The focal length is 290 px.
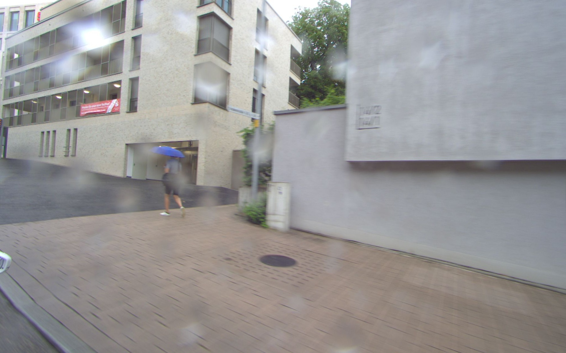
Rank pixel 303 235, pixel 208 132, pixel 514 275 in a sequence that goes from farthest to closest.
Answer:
pixel 208 132, pixel 303 235, pixel 514 275

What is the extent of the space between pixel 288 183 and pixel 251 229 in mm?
1443

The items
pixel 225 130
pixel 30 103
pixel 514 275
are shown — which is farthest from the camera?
pixel 30 103

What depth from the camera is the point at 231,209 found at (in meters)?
10.1

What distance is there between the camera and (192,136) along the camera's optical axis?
1752 centimetres

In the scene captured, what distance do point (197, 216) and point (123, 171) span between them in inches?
603

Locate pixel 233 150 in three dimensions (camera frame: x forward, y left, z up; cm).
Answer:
(1917, 337, 217)

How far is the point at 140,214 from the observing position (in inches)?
311

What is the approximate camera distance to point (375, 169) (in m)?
6.82

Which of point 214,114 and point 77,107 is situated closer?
point 214,114

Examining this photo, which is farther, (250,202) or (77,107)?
(77,107)

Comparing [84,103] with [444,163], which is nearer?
[444,163]

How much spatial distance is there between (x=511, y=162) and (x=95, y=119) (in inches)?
1006

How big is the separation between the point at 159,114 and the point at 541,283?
64.5 feet

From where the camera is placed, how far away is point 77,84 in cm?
2362

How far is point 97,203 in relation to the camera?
9.11 meters

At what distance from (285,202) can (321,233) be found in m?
1.17

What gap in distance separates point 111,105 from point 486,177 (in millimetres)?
23569

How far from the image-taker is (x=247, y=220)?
26.5ft

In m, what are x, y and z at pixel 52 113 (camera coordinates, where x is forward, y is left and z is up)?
(25.33, 20.24, 5.91)

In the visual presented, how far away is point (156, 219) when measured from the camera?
7.33 m

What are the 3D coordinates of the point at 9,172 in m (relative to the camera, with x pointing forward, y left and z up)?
(16.40, 15.46, 0.65)

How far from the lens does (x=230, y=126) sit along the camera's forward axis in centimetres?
1888
